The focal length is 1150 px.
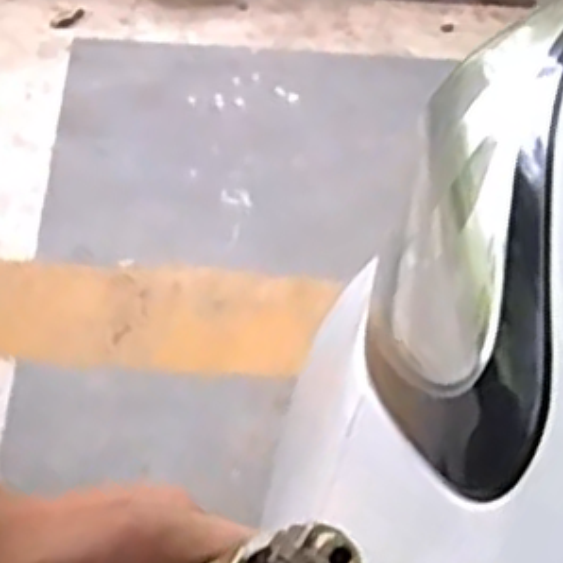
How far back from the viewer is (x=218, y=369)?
1.244 meters

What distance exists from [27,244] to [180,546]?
1025 millimetres

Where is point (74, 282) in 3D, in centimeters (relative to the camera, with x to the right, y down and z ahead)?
(-23.7, 0.2, 130.8)

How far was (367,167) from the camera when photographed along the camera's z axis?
4.770 feet

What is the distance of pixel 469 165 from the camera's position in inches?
17.44

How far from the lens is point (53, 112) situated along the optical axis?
1.504m

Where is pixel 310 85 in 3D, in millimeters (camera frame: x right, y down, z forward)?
(41, -270, 1576)

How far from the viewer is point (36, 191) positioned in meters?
1.392

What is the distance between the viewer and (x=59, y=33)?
1599 millimetres

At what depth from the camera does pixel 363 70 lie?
5.217 feet

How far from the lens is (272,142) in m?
1.494

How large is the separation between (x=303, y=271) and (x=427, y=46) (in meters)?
0.468

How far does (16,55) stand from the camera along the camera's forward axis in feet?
5.091

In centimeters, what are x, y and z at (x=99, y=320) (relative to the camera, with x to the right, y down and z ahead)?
(-20.4, 4.3, 128.1)

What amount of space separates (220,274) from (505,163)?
2.999 feet
